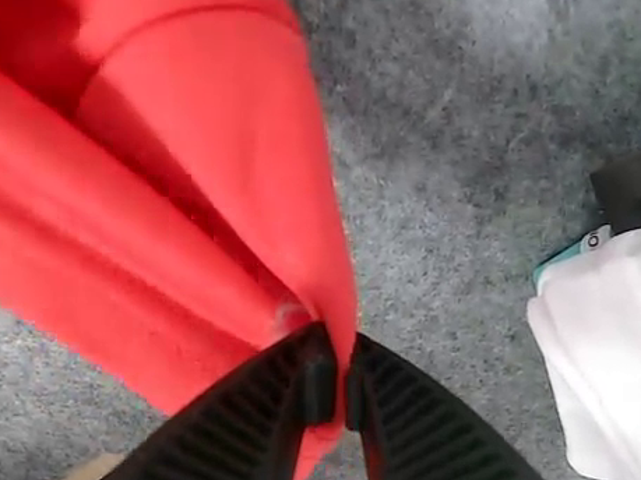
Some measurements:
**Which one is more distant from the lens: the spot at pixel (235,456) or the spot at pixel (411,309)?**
spot at pixel (411,309)

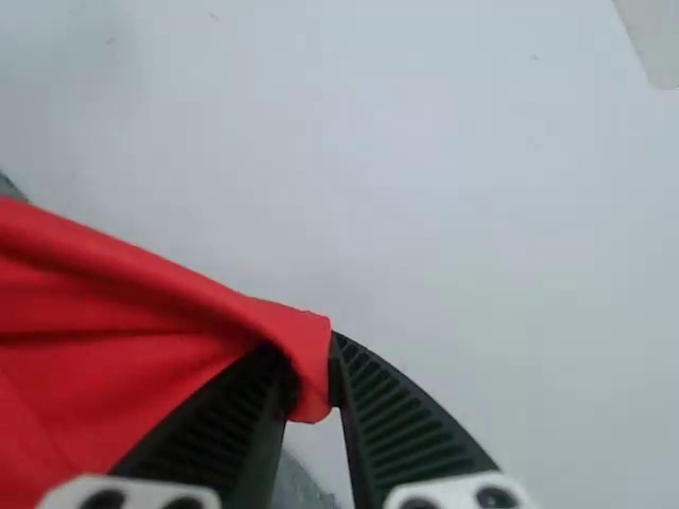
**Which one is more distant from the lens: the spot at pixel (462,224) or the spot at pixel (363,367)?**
spot at pixel (462,224)

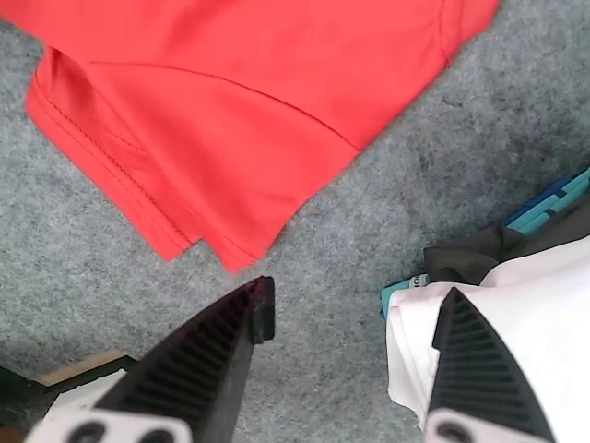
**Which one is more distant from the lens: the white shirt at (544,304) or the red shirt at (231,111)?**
red shirt

